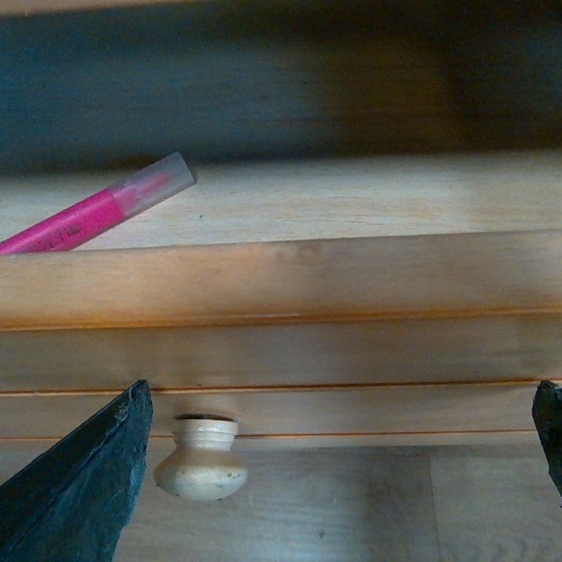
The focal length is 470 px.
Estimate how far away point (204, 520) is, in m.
0.421
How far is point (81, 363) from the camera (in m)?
0.089
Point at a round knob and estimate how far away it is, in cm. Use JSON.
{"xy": [203, 460], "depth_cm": 10.8}
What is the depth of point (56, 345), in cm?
8.2
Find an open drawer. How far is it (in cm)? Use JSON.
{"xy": [307, 282], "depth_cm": 7.0}
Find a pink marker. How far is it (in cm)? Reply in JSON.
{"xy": [86, 221], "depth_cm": 19.4}
